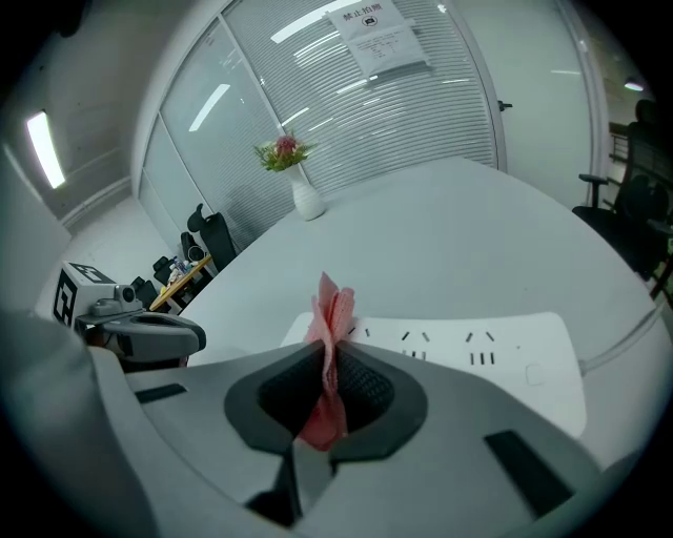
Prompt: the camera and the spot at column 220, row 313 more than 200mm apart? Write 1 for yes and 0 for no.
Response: 1

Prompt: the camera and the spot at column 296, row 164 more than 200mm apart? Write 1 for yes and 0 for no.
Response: 1

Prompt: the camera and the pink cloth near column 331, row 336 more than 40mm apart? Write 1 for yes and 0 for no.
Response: 1

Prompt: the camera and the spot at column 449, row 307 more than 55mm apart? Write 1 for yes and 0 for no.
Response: 1

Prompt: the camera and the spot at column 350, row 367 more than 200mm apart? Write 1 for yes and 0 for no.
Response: 0

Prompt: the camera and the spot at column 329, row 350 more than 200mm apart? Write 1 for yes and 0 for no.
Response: 0

